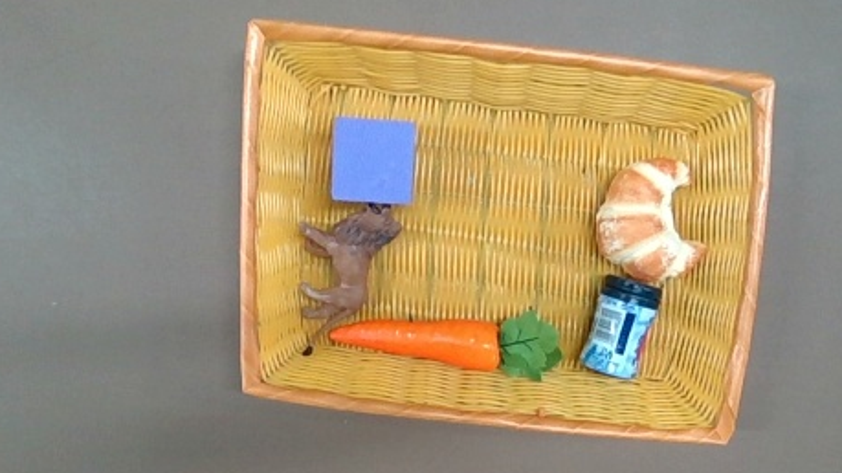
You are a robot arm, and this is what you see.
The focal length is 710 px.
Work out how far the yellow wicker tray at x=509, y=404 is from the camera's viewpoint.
567 mm
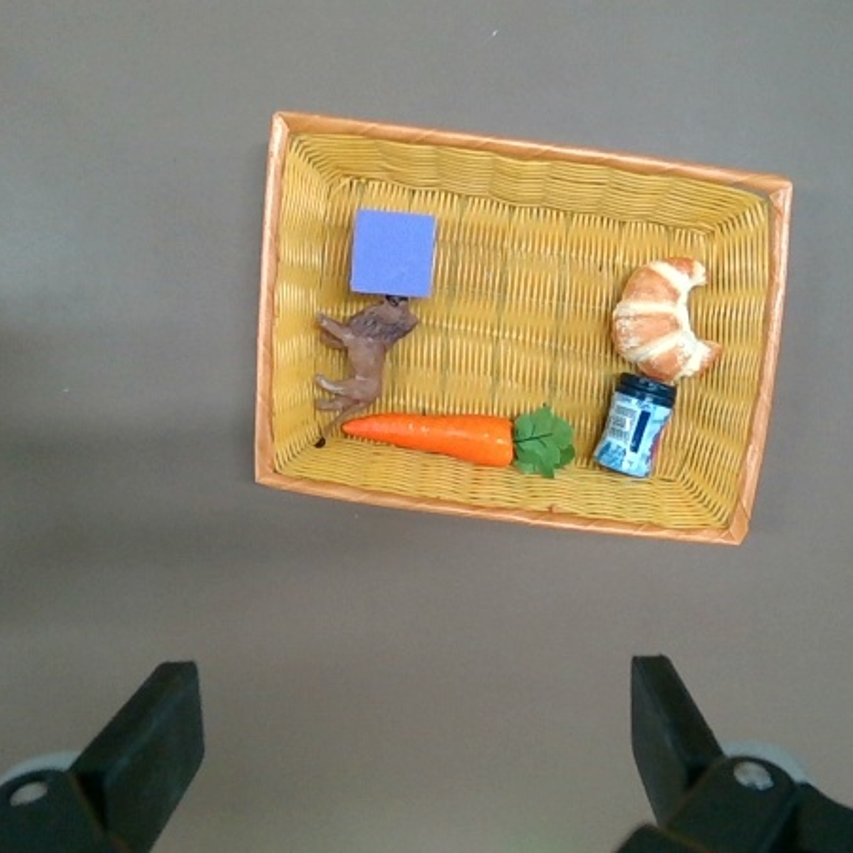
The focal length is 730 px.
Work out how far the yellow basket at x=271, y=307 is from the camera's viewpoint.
542 mm
